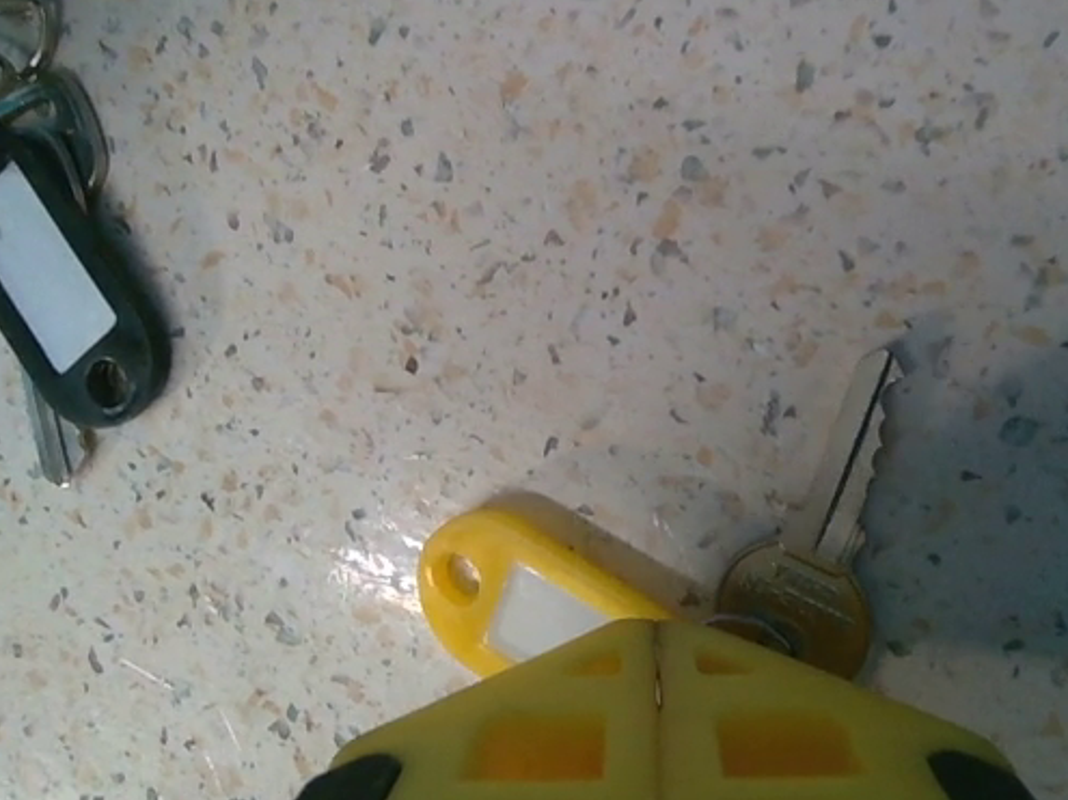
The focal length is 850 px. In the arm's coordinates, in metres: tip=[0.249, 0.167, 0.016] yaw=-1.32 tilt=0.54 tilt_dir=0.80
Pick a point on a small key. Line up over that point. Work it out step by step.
Small key: at (790, 591)
Spot straight below the gripper: (679, 642)
Offset right in the picture ≈ 0.013 m
Offset up in the picture ≈ 0.008 m
Picture right, in the arm's axes = (cos(yaw), sin(yaw)) = (cos(-1.32), sin(-1.32)) = (0.248, -0.969)
Picture up, in the arm's axes = (-sin(yaw), cos(yaw)) = (0.969, 0.248)
Move = offset right · picture right + offset up · picture up = 0.013 · (0.248, -0.969) + 0.008 · (0.969, 0.248) = (0.011, -0.011) m
New position = tip + move = (0.249, 0.167) + (0.011, -0.011) = (0.260, 0.156) m
Length of the move = √(0.011² + (-0.011)²) = 0.016 m
Lined up to begin with (within 0.02 m)? 0.016 < 0.02, so yes
